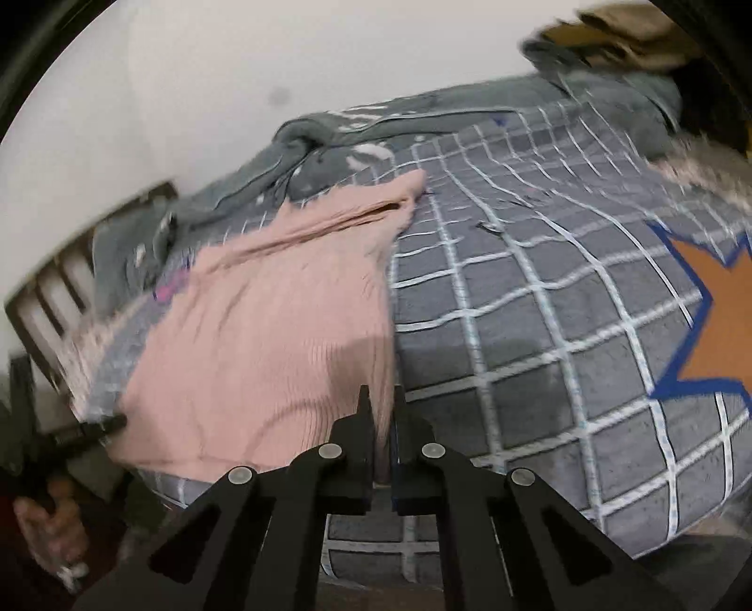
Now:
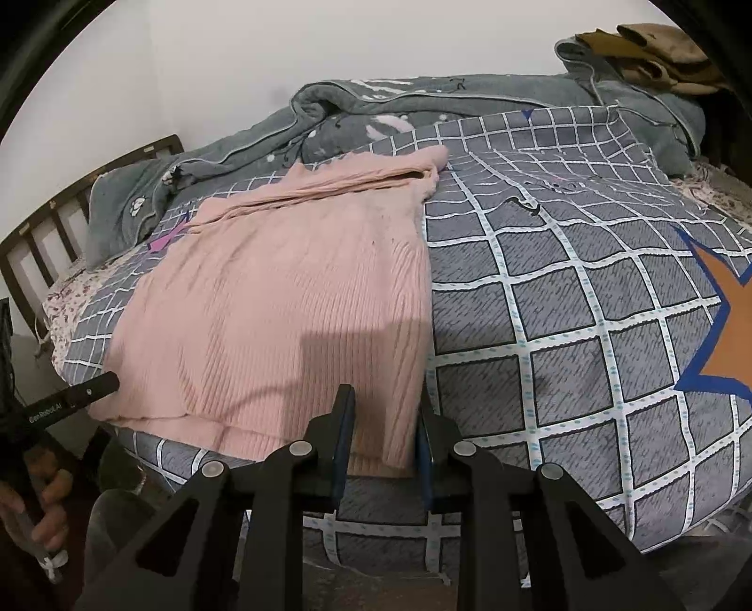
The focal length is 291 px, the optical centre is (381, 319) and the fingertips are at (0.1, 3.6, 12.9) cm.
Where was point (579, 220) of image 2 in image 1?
[545, 237]
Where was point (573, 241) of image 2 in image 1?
[536, 262]
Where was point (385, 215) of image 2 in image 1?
[361, 255]
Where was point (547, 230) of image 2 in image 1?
[510, 255]
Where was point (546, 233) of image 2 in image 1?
[509, 258]
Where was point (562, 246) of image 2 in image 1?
[523, 270]
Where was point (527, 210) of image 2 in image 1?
[493, 234]
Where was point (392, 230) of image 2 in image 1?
[366, 271]
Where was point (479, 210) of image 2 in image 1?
[447, 241]
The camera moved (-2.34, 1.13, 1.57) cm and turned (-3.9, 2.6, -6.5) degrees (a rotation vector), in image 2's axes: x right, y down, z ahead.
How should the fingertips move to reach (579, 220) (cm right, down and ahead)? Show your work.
Match in image 1: (545, 237)
Lens distortion: too large to triangulate
Depth by eye: about 14.9 cm
Right of the camera: about 12.9 cm
Down from the camera: about -6.5 cm
From the fingertips = (right, down, depth) - fingertips = (12.9, -6.5, 14.9) - (0.1, 3.6, 12.9) = (12.8, -10.1, 2.0) cm
Between the fingers? no
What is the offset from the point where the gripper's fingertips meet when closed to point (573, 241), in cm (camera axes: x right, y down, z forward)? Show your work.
Match in image 1: (536, 262)
Lens distortion: too large to triangulate
Depth by eye: about 13.7 cm
Right of the camera: about 11.1 cm
Down from the camera: about -4.5 cm
From the fingertips = (right, down, depth) - fingertips = (11.1, -4.5, 13.7) - (0.1, 3.6, 12.9) = (11.0, -8.1, 0.8) cm
Between the fingers? no
